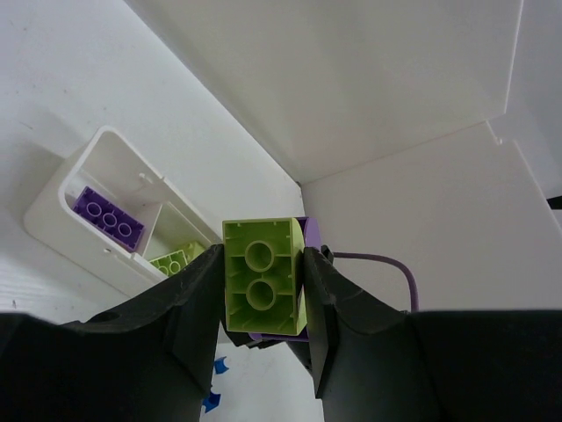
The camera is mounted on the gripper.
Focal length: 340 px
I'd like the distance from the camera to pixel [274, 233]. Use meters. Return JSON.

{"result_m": 0.139}

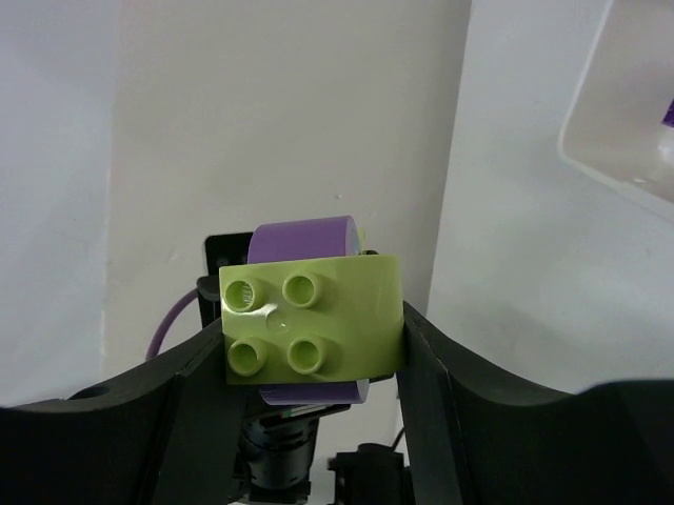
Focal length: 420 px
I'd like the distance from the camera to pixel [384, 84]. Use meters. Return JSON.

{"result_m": 0.698}

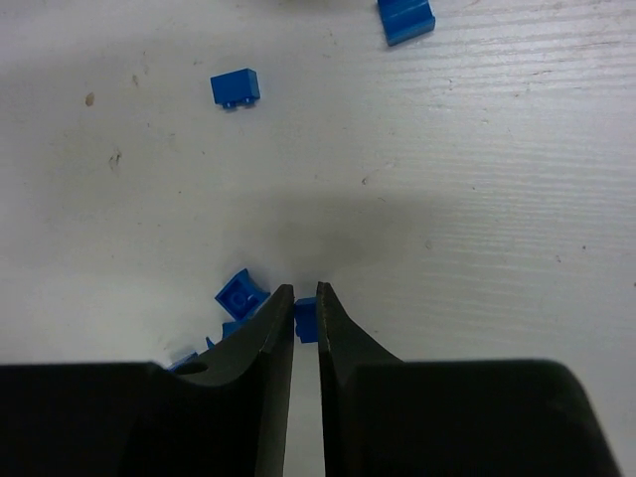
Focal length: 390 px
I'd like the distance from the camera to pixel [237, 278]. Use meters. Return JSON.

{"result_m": 0.161}

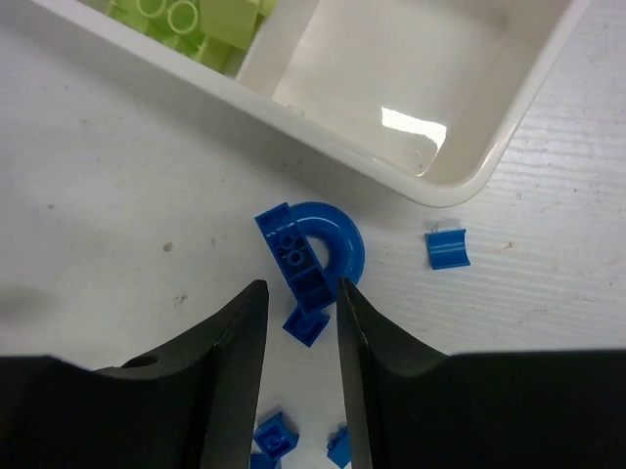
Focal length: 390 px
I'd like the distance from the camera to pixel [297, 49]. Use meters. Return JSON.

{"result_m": 0.172}

